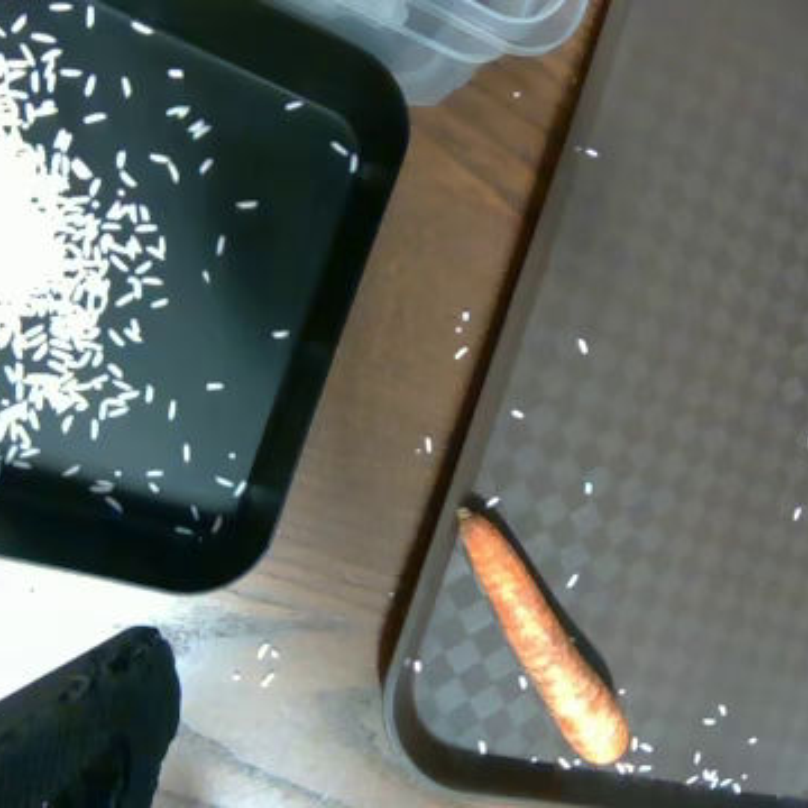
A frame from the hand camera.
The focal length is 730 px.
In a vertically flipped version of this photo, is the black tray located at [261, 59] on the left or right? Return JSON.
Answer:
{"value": "left"}
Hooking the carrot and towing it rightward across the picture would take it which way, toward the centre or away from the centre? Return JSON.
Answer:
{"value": "away from the centre"}
